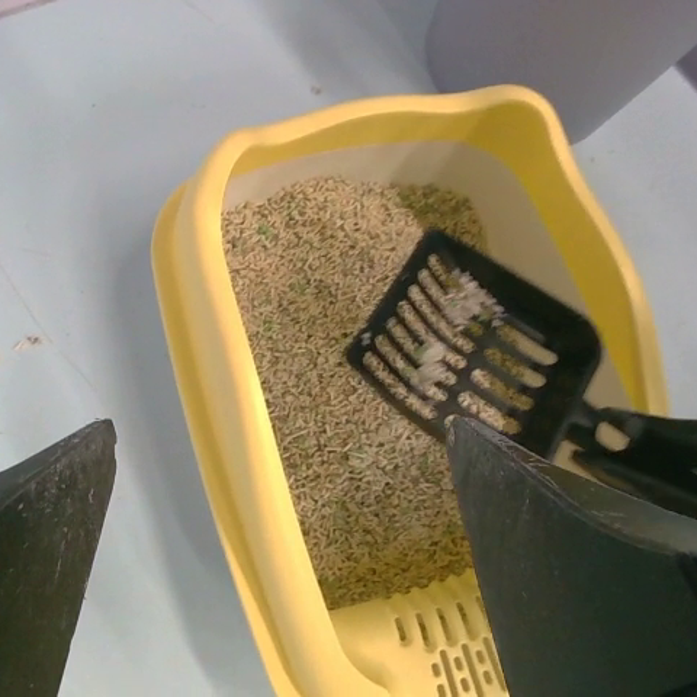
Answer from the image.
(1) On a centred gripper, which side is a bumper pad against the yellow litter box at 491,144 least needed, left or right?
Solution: left
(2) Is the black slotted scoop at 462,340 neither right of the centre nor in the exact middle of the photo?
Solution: no
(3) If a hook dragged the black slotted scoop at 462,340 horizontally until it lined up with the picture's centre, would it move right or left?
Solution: left
